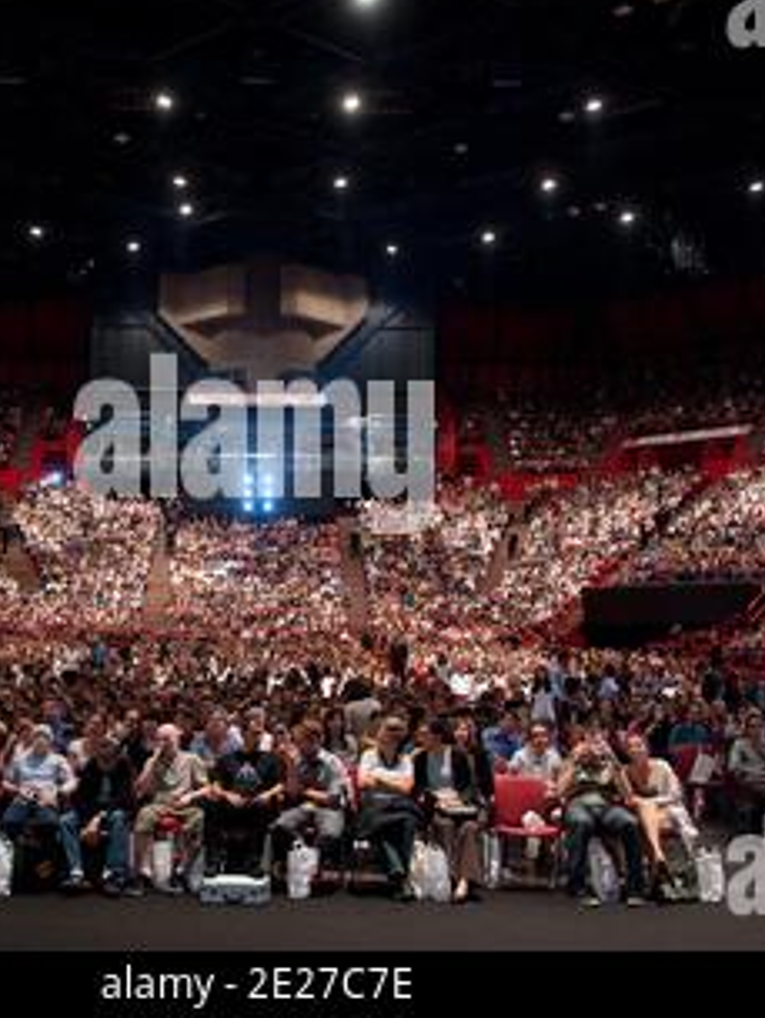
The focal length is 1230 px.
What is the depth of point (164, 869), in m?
8.742
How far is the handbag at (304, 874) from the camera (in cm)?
862.5
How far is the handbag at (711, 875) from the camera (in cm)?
853.9
